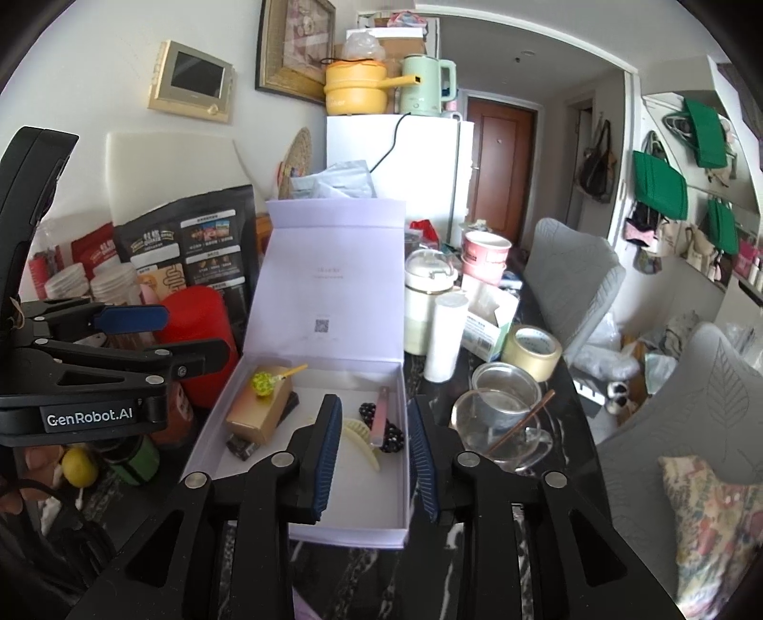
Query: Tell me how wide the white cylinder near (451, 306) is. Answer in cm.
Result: 4.5
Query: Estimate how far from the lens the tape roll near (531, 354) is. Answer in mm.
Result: 417
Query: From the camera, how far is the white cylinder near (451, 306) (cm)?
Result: 37.2
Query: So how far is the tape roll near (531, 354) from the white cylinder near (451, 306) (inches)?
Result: 6.6
